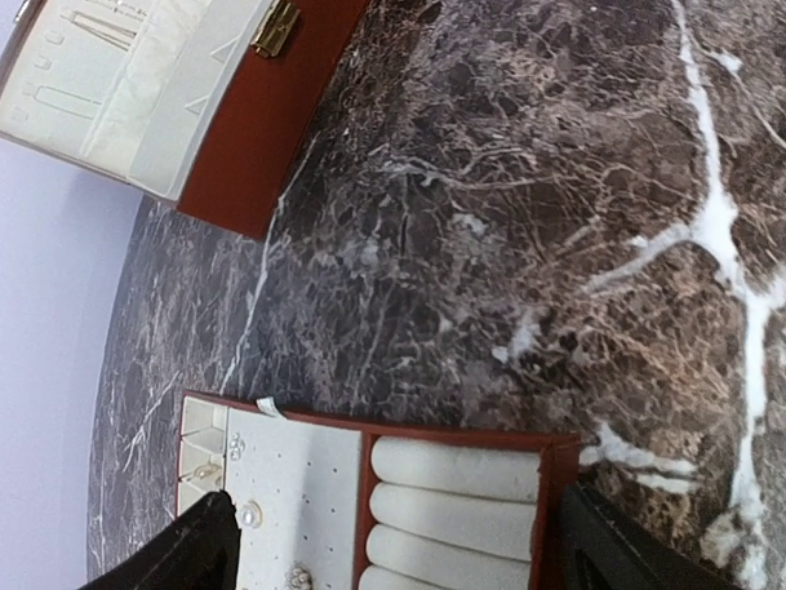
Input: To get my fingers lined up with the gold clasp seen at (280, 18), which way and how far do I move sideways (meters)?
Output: left 0.065 meters
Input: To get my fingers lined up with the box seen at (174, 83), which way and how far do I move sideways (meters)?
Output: left 0.192 meters
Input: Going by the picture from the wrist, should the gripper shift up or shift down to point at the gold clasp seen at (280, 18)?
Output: up
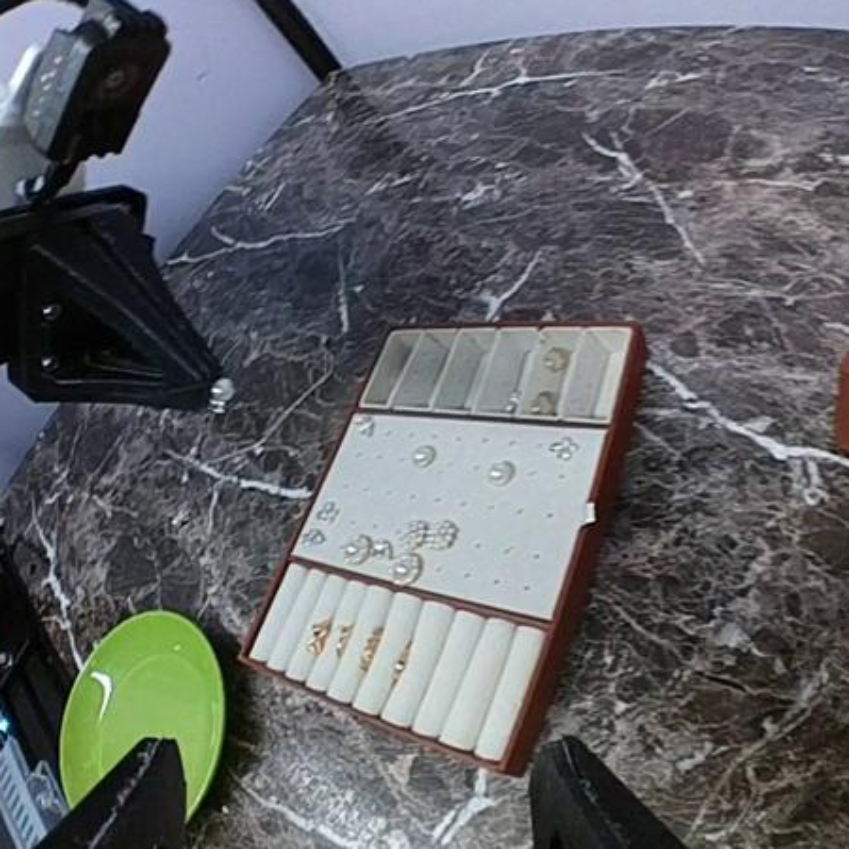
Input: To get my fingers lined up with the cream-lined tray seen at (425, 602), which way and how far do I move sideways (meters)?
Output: right 0.029 meters
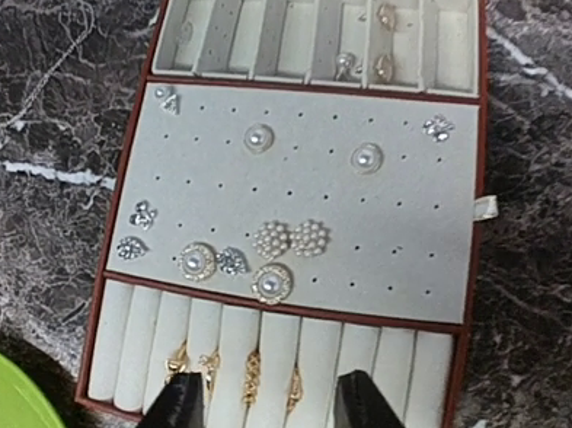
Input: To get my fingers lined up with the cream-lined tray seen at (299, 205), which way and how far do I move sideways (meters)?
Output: right 0.012 meters
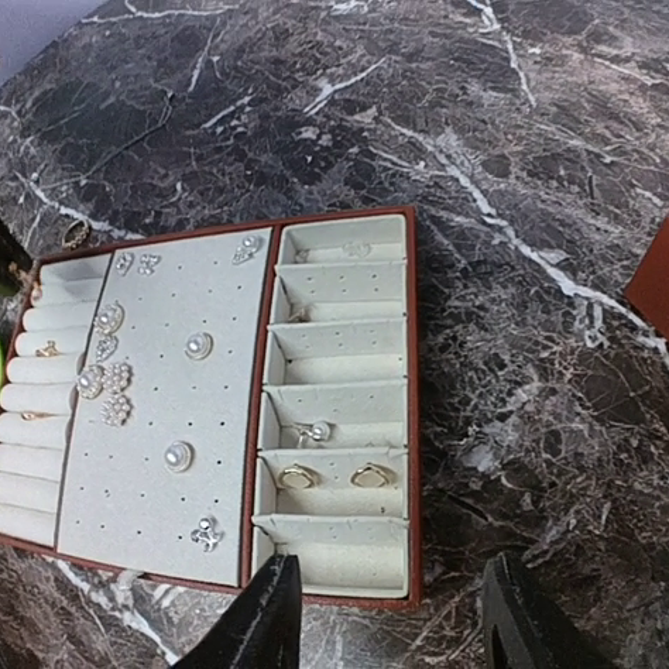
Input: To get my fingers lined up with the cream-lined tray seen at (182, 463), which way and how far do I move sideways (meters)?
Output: left 0.077 meters
